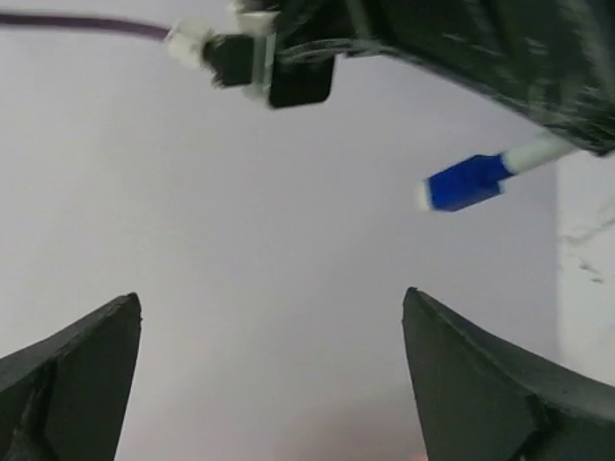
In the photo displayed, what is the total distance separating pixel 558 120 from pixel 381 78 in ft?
1.47

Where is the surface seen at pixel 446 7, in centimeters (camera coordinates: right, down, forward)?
(4.0, -6.5, 15.4)

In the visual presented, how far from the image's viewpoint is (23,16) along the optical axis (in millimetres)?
525

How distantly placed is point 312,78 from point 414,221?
0.35m

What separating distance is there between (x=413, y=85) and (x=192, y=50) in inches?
14.73

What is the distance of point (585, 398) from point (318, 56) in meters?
0.15

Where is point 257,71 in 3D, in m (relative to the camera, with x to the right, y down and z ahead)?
(-0.023, -0.072, 0.235)

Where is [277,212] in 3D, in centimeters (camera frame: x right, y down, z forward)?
(-3.4, -2.0, 56.5)

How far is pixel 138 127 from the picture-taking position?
54.5 cm

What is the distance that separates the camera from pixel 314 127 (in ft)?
1.85

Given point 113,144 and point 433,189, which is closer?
point 433,189

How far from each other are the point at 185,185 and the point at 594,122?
0.47 m

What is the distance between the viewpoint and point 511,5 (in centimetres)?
13.9

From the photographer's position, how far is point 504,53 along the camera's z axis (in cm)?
14.5

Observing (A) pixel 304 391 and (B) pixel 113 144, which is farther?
(A) pixel 304 391

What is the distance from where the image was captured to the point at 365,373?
587 mm

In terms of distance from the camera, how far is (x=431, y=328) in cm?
12.2

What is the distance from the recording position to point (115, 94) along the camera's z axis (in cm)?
54.0

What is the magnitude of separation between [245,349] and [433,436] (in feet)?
1.54

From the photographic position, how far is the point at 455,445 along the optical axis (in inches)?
4.18

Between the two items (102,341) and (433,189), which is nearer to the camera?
(102,341)

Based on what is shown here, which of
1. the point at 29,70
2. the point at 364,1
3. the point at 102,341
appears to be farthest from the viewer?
the point at 29,70

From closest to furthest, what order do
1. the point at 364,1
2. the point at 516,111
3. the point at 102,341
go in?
the point at 102,341
the point at 516,111
the point at 364,1
